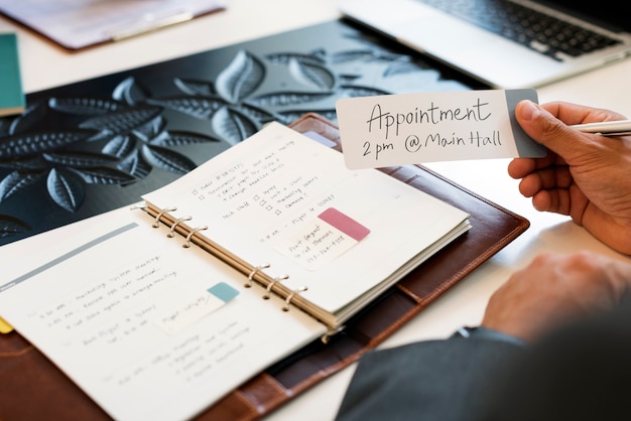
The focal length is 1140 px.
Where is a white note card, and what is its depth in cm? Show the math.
Position in the image: (432, 127)
Opposite edges: (340, 131), (543, 147)
Size in the image = √((543 - 340)² + (147 - 131)²) = 204 px
Actual size ≈ 10.0 cm
Depth = focal length × actual size / size in the image = 1140 × 10.0 / 204 = 55.9 cm
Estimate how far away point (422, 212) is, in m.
0.541
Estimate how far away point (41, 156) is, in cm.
62.8
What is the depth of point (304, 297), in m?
0.495
